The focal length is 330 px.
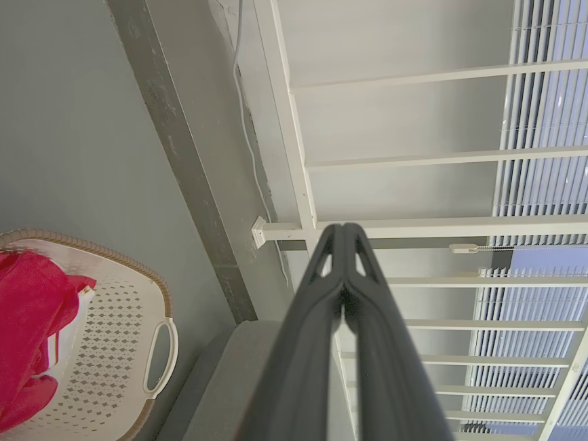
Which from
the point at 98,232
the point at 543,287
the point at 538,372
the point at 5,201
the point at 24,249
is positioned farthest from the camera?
the point at 538,372

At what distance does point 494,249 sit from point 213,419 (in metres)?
0.87

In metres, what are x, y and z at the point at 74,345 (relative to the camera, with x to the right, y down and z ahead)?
(-0.326, 0.187, 0.522)

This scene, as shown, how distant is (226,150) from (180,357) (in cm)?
49.0

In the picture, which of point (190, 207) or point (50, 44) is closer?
point (50, 44)

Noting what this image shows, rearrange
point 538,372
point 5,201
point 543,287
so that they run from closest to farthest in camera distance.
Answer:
point 5,201 → point 543,287 → point 538,372

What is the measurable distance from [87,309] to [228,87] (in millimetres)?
598

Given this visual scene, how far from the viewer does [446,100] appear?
888 mm

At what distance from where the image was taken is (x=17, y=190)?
0.46m

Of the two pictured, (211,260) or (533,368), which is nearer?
(211,260)

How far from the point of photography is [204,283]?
0.86 m

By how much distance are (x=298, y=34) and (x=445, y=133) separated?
1.661 ft

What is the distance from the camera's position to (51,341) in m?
0.42

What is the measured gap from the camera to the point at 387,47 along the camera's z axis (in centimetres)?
85.4

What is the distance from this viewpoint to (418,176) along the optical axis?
102.6 cm

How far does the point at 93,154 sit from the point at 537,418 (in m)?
1.66

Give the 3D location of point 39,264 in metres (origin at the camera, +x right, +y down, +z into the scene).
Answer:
(-0.276, 0.048, 0.383)

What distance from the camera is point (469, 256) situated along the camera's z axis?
3.509ft

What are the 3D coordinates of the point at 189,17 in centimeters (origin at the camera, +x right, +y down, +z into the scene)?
(-21.9, -42.6, 70.8)

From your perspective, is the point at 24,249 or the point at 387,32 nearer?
the point at 24,249

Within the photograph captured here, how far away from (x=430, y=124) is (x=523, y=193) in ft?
1.07

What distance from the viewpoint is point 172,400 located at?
0.72 meters

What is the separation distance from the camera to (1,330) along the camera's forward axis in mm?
350
